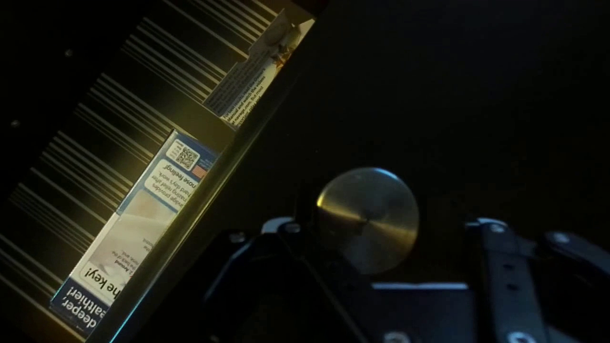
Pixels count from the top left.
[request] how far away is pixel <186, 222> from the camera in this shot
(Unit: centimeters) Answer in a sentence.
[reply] The estimated depth of pixel <186, 222> from the camera is 23.6 centimeters.
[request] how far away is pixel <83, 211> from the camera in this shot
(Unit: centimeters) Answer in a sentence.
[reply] The estimated depth of pixel <83, 211> from the camera is 43.4 centimeters.
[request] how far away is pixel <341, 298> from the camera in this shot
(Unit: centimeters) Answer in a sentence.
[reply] The estimated depth of pixel <341, 298> from the camera is 8.3 centimeters.
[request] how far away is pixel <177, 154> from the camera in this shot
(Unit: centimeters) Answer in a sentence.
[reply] The estimated depth of pixel <177, 154> from the camera is 30.2 centimeters.
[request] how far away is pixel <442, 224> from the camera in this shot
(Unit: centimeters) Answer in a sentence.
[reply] The estimated depth of pixel <442, 224> from the camera is 15.3 centimeters.
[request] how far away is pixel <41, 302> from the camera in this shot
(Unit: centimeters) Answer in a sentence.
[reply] The estimated depth of pixel <41, 302> from the camera is 42.6 centimeters.
